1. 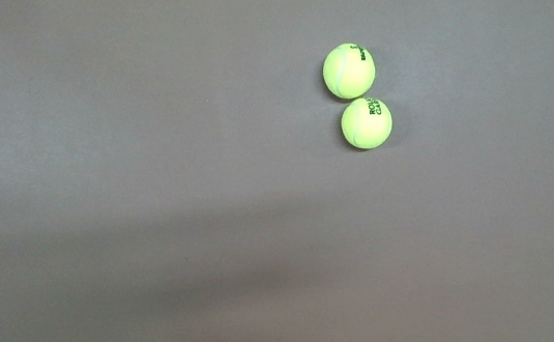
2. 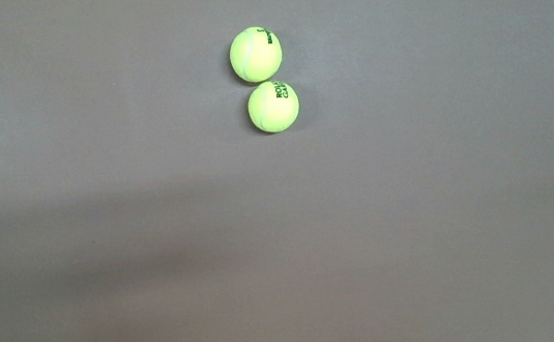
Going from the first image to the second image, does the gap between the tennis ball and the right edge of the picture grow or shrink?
grow
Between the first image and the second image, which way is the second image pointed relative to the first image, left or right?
right
